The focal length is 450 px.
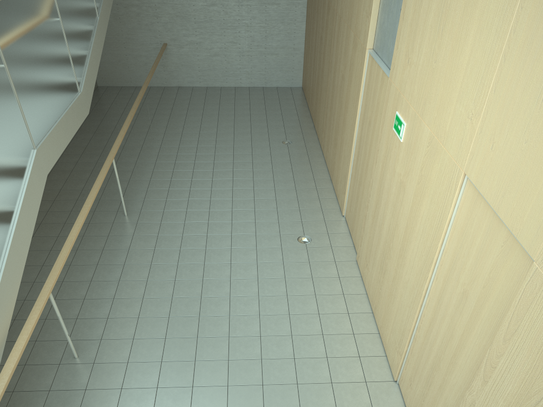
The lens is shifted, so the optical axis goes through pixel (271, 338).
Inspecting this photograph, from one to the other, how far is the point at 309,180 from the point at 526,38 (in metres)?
5.16

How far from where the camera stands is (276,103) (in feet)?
31.9

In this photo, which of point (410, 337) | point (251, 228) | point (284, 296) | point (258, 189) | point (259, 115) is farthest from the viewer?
point (259, 115)

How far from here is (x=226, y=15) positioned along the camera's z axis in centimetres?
949

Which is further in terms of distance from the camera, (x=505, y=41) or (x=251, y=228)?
(x=251, y=228)

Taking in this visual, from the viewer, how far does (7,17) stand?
3.46 m

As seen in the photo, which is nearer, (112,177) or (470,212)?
(470,212)

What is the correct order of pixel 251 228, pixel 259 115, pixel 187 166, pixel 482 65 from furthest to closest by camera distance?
pixel 259 115 → pixel 187 166 → pixel 251 228 → pixel 482 65

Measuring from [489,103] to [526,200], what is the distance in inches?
27.8

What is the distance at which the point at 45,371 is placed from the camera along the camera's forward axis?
4.25 metres

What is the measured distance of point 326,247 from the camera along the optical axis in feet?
19.1

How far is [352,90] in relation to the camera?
562cm

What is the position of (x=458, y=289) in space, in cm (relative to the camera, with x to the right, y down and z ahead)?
(123, -32, 296)

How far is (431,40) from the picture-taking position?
3227mm

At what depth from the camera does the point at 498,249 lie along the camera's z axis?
2.48 m

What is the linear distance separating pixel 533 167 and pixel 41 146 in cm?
384

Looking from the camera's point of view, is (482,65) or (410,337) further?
(410,337)

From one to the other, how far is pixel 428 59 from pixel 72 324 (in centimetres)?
400

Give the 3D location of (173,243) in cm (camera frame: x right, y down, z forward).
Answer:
(-126, -122, 582)

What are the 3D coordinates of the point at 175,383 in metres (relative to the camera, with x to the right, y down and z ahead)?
(-0.89, 0.42, 4.17)

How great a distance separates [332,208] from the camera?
6542mm

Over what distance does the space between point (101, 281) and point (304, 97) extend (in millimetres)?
7201

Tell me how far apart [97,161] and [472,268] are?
22.2ft
